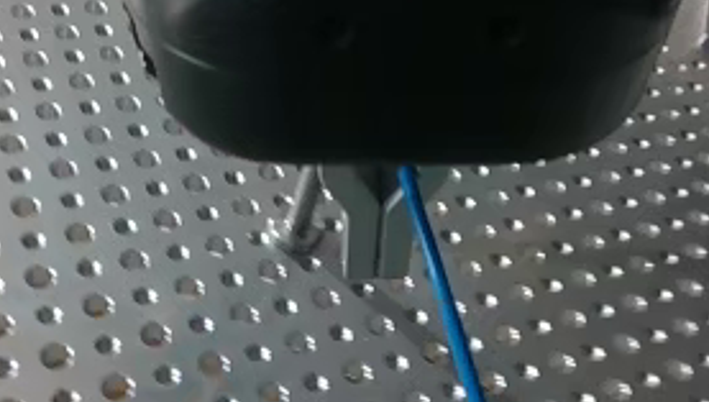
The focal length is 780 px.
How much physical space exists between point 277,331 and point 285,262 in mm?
27

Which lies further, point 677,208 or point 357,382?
point 677,208

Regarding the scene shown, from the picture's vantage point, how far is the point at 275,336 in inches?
9.57

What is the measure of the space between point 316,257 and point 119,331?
0.071 m

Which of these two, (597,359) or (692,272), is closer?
(597,359)

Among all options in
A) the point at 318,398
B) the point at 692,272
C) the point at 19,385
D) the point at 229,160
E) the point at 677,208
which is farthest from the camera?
the point at 677,208

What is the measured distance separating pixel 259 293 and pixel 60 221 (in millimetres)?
69

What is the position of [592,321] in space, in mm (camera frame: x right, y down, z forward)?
(84, 43, 280)

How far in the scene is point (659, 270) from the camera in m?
0.304

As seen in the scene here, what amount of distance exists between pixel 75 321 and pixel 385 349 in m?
0.097

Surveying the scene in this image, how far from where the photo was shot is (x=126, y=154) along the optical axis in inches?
10.78

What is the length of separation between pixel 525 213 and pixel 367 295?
78 mm

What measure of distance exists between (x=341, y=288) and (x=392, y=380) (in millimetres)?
36

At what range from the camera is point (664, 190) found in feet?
1.097

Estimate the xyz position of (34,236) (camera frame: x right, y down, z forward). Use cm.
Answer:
(-10.2, 1.1, 24.5)

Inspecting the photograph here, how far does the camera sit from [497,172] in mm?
316

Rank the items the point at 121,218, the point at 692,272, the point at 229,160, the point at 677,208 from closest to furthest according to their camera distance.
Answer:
the point at 121,218 < the point at 229,160 < the point at 692,272 < the point at 677,208

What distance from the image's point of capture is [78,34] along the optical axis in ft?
1.009

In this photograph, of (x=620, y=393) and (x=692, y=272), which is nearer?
(x=620, y=393)

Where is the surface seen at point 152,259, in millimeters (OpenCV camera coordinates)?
(-66, 19, 249)

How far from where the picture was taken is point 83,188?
0.260 metres

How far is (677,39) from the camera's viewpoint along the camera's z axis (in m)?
0.413

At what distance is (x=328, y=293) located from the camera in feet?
0.854
